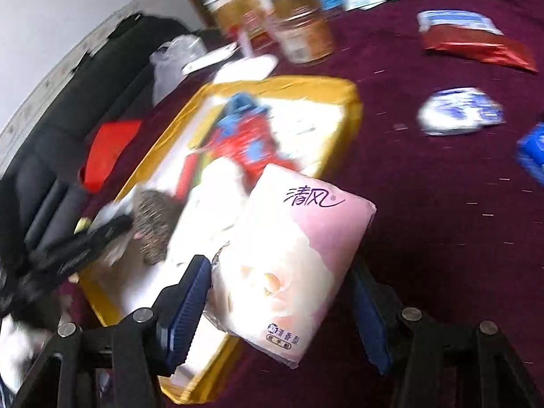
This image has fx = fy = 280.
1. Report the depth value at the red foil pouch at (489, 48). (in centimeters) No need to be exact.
24 centimeters
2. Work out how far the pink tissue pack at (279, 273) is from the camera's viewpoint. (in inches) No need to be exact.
4 inches
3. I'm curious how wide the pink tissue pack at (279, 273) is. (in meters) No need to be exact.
0.05 meters
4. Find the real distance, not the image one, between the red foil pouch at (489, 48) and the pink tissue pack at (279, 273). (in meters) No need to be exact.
0.37 meters
